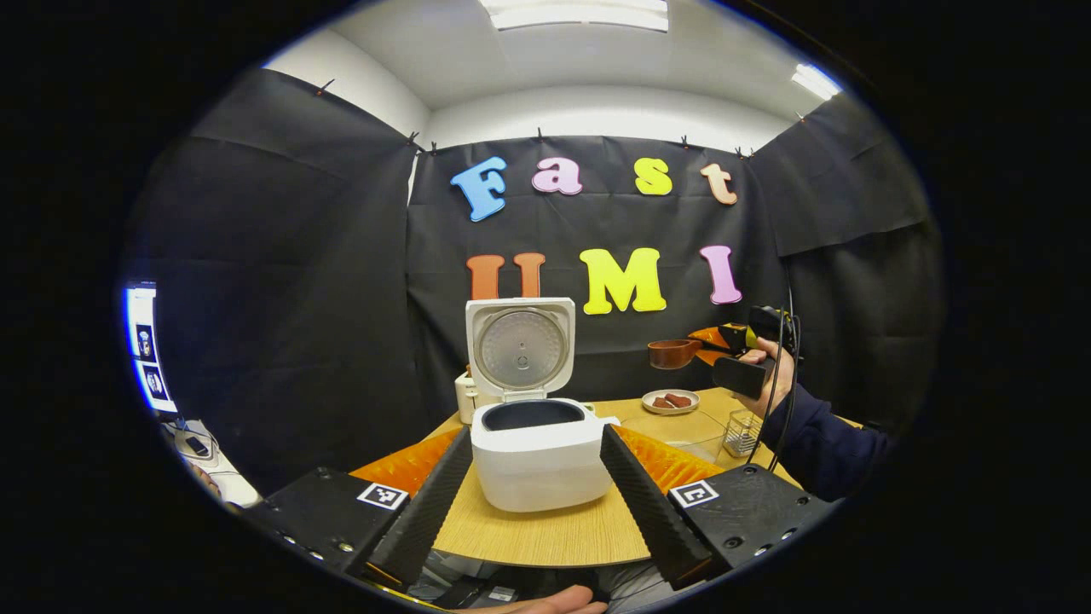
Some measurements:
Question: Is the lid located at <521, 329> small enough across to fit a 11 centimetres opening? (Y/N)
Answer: N

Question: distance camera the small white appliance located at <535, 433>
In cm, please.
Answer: 32.0 centimetres.

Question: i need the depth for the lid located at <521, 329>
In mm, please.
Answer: It's about 541 millimetres away.

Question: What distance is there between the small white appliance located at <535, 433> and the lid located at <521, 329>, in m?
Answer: About 0.263 metres apart.

